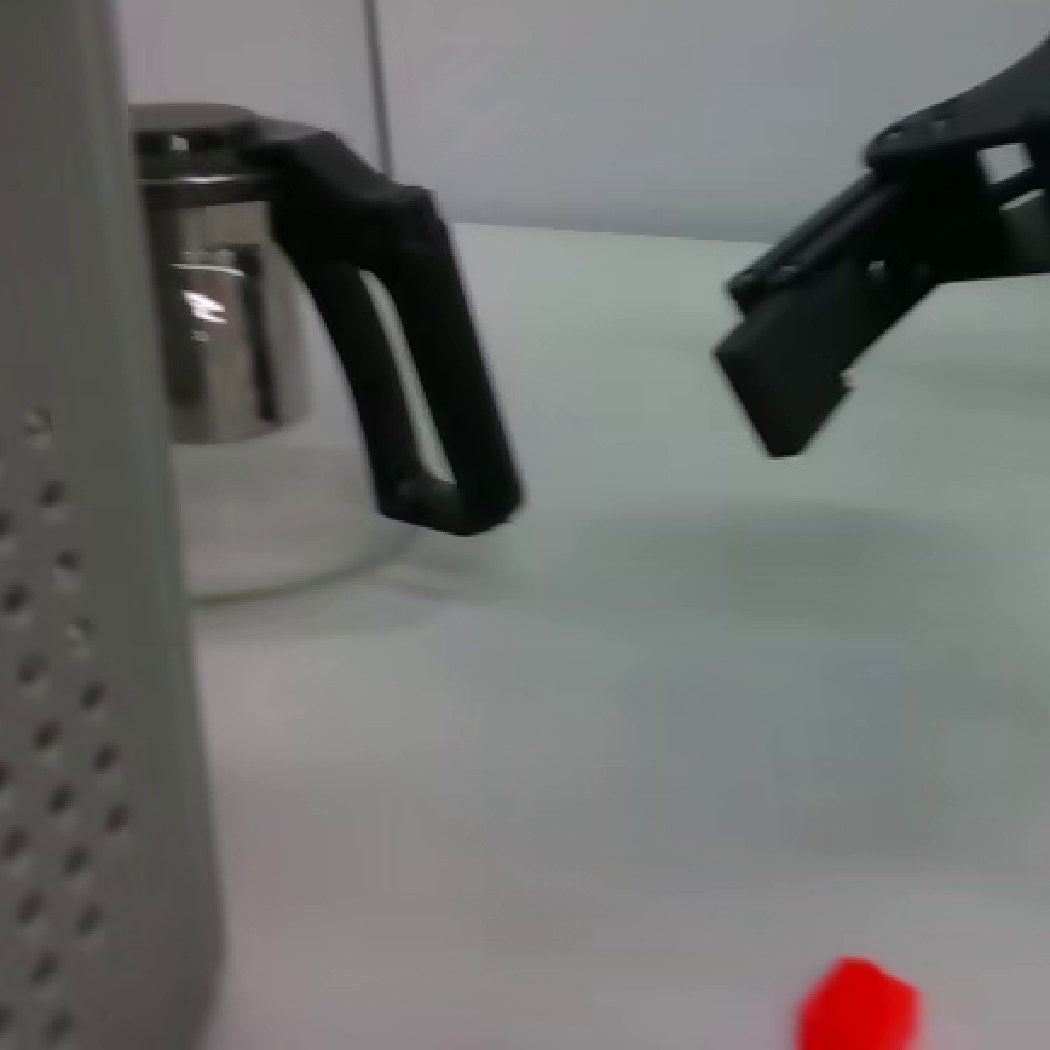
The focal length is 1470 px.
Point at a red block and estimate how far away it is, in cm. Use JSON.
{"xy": [857, 1010], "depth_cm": 25.1}
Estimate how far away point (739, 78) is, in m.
0.758
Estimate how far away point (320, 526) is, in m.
0.436
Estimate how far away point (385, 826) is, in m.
0.314
